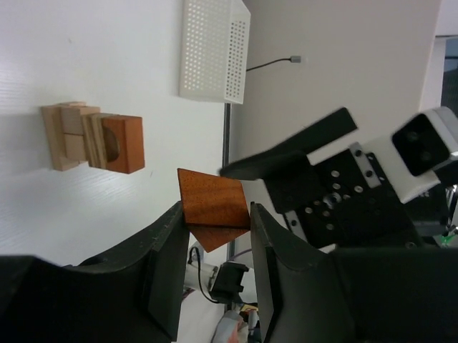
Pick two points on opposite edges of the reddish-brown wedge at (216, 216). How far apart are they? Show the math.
Real size ≈ 4.0 cm
Edge pixels: (208, 174), (222, 245)
Apparent size = sqrt((222 - 208)^2 + (245 - 174)^2) = 72 px
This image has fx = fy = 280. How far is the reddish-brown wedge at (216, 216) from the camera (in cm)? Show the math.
Distance = focal length * real size / apparent size = 280 * 4.0 / 72 = 15.6 cm
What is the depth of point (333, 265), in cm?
3.5
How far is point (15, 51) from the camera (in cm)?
27.4
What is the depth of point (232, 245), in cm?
106.0
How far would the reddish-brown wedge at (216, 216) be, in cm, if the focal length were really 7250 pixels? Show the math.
Distance = focal length * real size / apparent size = 7250 * 4.0 / 72 = 402.8 cm
